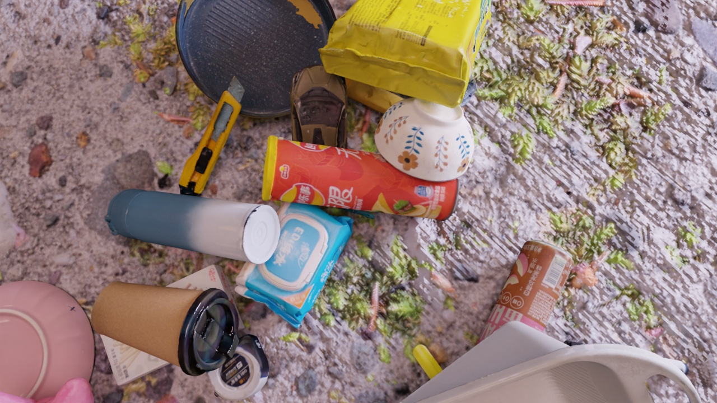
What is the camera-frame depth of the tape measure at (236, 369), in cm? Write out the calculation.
Edges: (261, 346), (216, 396)
Real size across the view ~ 7.8 cm
Apparent size = sqrt((261 - 216)**2 + (396 - 346)**2) = 67 px
Focal length ~ 510 px
Distance from the camera = focal length * real size / apparent size = 510 * 7.8 / 67 = 59.4 cm
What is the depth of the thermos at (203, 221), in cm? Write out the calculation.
Edges: (108, 205), (278, 239)
Real size across the view ~ 19.9 cm
Apparent size = sqrt((278 - 108)**2 + (239 - 205)**2) = 173 px
Distance from the camera = focal length * real size / apparent size = 510 * 19.9 / 173 = 58.7 cm
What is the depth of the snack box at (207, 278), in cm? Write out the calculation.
Edges: (111, 368), (227, 281)
Real size across the view ~ 17.3 cm
Apparent size = sqrt((227 - 111)**2 + (368 - 281)**2) = 145 px
Distance from the camera = focal length * real size / apparent size = 510 * 17.3 / 145 = 60.8 cm
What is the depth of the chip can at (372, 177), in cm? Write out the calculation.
Edges: (263, 167), (458, 189)
Real size across the view ~ 22.2 cm
Apparent size = sqrt((458 - 263)**2 + (189 - 167)**2) = 196 px
Distance from the camera = focal length * real size / apparent size = 510 * 22.2 / 196 = 57.8 cm
